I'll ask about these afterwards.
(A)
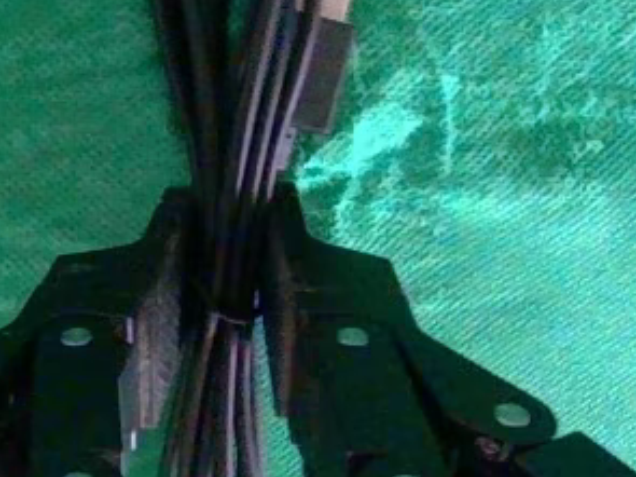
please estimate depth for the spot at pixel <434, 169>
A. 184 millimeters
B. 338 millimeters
A.
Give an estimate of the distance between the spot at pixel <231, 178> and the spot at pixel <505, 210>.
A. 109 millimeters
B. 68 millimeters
B.
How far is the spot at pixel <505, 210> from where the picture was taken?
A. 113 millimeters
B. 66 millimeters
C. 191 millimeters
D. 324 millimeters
C.
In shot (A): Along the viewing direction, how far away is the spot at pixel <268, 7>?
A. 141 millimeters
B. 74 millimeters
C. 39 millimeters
A.
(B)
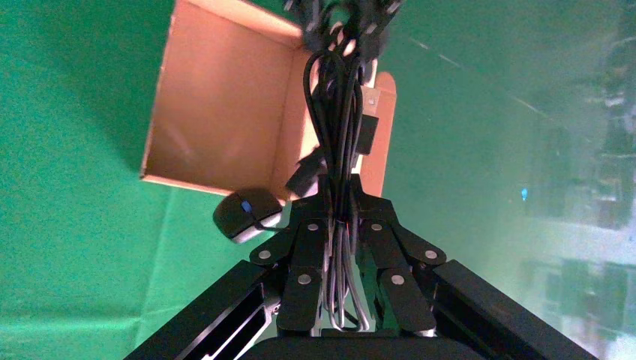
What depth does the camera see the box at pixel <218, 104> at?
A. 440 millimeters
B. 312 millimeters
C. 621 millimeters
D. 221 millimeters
A.
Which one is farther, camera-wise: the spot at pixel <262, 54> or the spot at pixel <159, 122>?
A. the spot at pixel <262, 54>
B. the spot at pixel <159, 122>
A.
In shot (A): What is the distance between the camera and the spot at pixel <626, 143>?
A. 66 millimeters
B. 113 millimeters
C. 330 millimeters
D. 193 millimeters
D.
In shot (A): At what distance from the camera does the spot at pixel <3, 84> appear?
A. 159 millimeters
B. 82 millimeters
A.
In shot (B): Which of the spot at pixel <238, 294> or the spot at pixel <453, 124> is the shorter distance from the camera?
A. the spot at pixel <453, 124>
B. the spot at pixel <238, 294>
B.
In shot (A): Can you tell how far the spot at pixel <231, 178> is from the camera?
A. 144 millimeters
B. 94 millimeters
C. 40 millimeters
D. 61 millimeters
A.
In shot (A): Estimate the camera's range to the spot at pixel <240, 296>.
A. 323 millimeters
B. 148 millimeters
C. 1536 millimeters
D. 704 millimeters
B.
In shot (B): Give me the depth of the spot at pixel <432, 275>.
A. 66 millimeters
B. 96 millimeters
B.
